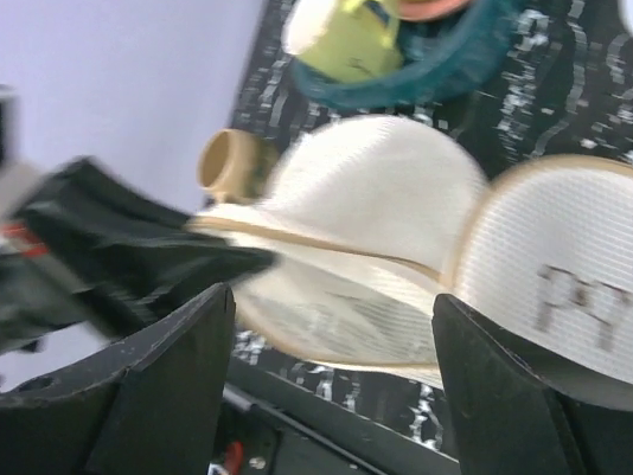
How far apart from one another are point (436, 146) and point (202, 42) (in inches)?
26.80

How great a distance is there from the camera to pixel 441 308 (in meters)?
0.137

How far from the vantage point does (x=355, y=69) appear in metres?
0.486

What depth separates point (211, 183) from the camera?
620 mm

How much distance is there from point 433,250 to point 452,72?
200 millimetres

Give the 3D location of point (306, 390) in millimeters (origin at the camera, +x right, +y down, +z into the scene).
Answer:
(-10, 162, 490)

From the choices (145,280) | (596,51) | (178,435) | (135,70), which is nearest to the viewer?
(178,435)

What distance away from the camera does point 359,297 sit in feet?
0.935

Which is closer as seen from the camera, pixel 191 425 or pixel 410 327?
pixel 191 425

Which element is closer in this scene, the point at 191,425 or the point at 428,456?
the point at 191,425

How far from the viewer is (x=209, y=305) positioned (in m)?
0.133

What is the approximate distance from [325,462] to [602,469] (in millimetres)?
428

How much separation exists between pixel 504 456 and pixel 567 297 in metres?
0.207

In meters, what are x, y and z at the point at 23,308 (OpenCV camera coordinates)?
(-0.162, 0.039, 0.259)

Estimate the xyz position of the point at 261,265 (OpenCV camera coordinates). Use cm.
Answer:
(-3.0, 1.6, 25.8)

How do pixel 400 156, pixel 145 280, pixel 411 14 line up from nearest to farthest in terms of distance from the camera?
pixel 145 280
pixel 400 156
pixel 411 14

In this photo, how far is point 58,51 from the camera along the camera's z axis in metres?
0.696

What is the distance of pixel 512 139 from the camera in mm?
390

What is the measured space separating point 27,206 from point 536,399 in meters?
0.238

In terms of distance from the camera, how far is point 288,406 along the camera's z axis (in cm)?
50.7

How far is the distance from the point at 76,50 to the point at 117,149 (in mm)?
155

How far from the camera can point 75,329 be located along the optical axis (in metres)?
0.736
